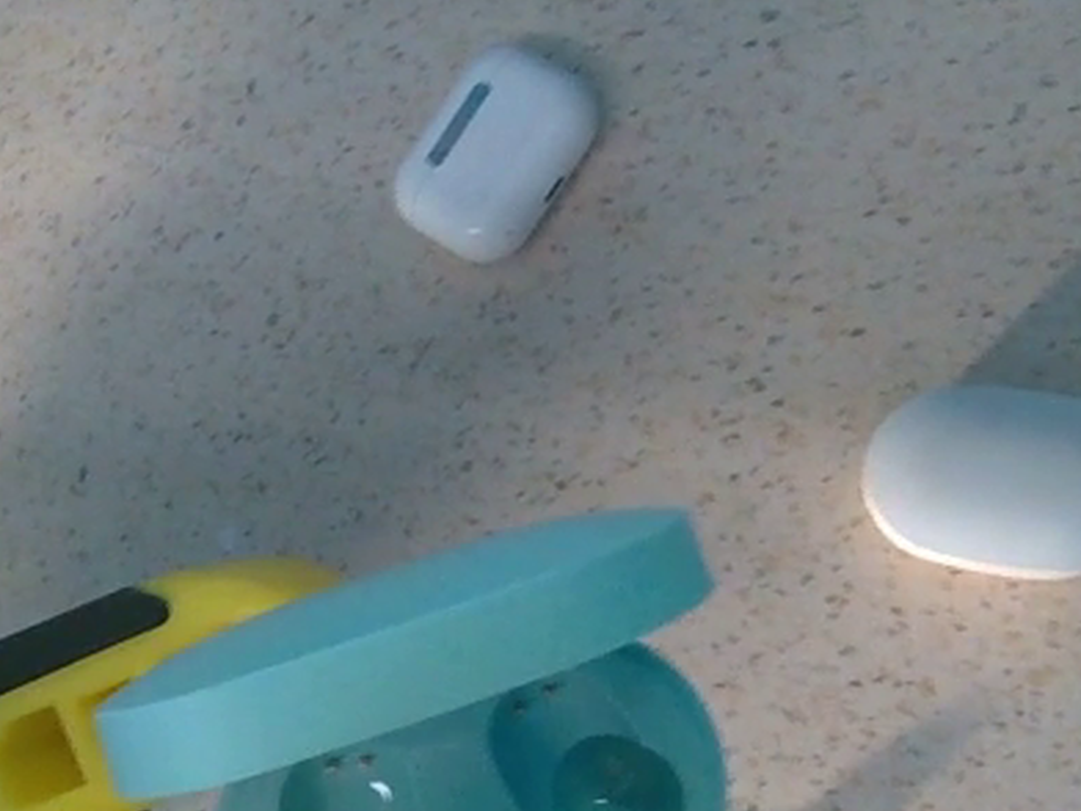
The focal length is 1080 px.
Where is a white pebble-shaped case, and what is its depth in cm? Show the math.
Location: (1007, 481)
Opposite edges: (997, 576), (1022, 390)
Size in pixels = √((1022 - 997)² + (576 - 390)²) = 188 px
Real size ≈ 4.2 cm
Depth = focal length × real size / size in pixels = 1080 × 4.2 / 188 = 24.1 cm
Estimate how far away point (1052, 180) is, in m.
0.265
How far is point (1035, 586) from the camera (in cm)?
25.3
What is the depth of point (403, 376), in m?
0.324
